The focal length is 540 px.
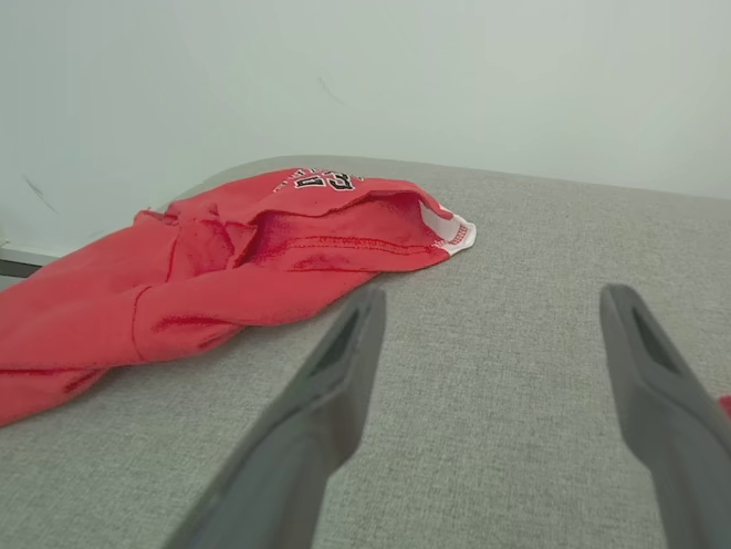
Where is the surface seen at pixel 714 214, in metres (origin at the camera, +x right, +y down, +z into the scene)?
(0.261, -0.047, 0.359)

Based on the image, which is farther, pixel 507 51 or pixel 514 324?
pixel 507 51

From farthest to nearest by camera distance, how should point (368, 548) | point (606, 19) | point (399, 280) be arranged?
point (606, 19) → point (399, 280) → point (368, 548)

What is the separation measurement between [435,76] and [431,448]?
1.560 feet

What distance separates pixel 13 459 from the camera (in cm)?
25.0

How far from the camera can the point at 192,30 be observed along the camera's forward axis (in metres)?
0.668

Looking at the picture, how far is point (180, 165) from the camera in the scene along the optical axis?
0.766 metres

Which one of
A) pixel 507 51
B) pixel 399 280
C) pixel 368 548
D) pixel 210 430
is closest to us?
pixel 368 548

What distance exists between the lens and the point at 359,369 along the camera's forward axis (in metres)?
0.092

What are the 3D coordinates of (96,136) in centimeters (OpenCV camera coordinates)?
(-34.5, -18.0, 78.8)

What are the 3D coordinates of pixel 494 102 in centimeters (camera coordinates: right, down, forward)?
(14.2, -19.2, 58.1)

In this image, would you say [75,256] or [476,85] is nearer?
[75,256]

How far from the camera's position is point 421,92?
23.82 inches

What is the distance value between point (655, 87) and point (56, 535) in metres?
0.584

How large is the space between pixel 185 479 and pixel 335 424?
0.166 m

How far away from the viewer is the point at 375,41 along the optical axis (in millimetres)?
597

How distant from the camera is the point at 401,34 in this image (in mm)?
583

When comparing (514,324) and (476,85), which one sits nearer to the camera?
(514,324)

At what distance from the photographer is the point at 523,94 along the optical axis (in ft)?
1.852

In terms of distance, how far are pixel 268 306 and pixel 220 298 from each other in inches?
0.83

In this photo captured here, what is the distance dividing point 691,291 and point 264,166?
1.287 feet

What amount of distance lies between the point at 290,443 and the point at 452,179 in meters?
0.386

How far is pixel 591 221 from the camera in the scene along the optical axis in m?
0.357
